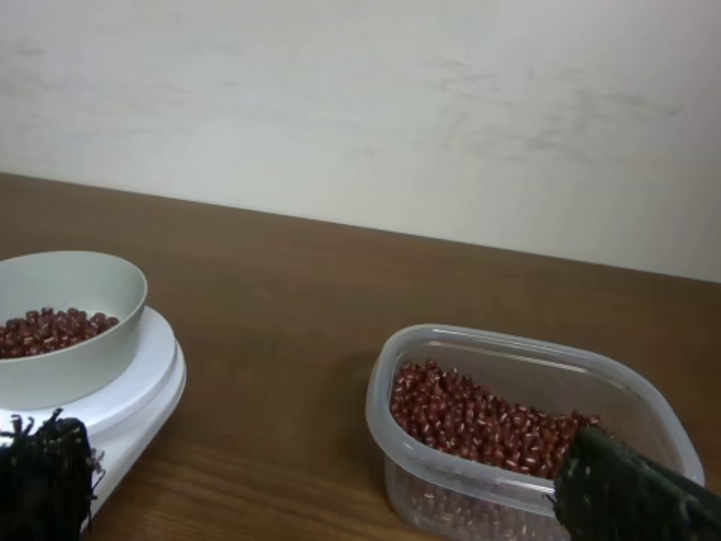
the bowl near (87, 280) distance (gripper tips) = 30 cm.
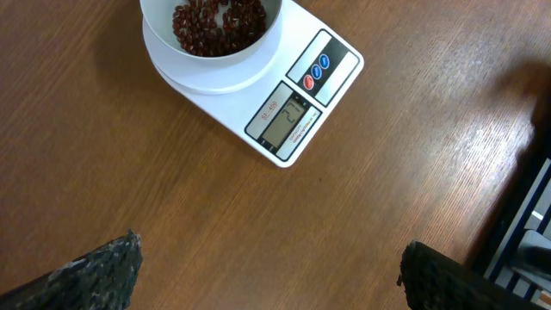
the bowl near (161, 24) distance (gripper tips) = 25 cm.
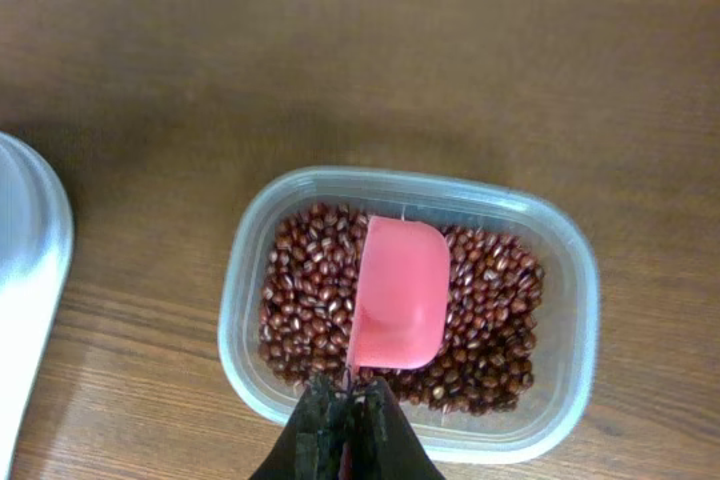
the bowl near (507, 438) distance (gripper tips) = 12 cm.
